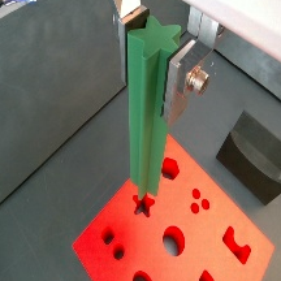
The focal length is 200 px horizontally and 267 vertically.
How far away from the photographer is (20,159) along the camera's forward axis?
1.264 ft

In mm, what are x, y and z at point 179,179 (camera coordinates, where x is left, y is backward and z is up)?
(-71, -368, -53)

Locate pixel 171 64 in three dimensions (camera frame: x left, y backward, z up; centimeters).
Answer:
(-1.6, -10.8, 3.0)

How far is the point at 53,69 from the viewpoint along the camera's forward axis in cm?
40.8

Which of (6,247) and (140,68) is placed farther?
(6,247)

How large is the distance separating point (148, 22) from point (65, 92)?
330 millimetres

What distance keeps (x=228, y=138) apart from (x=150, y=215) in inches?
7.53

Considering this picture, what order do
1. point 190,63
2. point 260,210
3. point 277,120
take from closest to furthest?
point 190,63 < point 260,210 < point 277,120

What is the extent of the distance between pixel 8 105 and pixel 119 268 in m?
0.29

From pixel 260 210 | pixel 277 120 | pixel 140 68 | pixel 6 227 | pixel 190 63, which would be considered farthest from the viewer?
pixel 277 120

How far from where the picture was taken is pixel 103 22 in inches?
18.09

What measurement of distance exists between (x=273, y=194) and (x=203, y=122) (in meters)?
0.18

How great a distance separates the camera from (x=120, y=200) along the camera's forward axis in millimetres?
346

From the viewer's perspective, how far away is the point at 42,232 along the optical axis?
36.4cm

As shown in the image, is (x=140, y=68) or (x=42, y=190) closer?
(x=140, y=68)

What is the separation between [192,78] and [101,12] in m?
0.41

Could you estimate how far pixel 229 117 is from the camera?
1.627ft

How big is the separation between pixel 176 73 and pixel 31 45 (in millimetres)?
370

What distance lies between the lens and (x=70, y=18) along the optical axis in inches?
16.40

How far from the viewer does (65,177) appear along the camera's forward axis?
40.9 cm

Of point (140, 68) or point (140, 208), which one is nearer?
point (140, 68)

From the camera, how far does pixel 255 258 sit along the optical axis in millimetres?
321

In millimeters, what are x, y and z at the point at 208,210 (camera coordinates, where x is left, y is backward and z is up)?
(-116, -348, -89)
